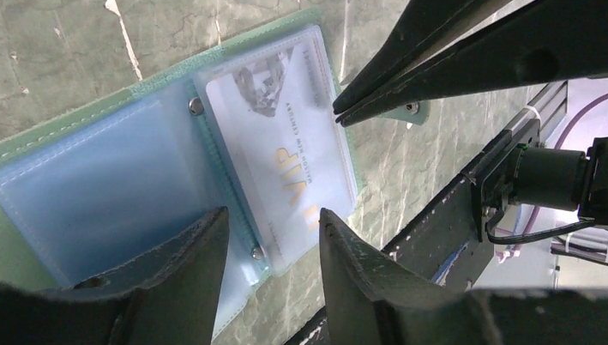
Of the surface at <155, 224> and the surface at <594, 24>, the one with the larger depth is the surface at <155, 224>.
The depth at the surface at <549, 60> is 0.079 m.
Between the surface at <548, 178> and the surface at <81, 129>, the more distant from the lens is the surface at <548, 178>.
The surface at <549, 60> and the surface at <530, 275> are 0.607 m apart.
The surface at <104, 165> lies at a distance from the surface at <594, 24> of about 0.130 m.
Judging by eye, the surface at <104, 165> is 0.118 m from the camera.
Taking depth into account, the surface at <548, 178> and the surface at <81, 129> are 0.411 m apart.
The range from the camera to the surface at <530, 275> is 0.578 m.
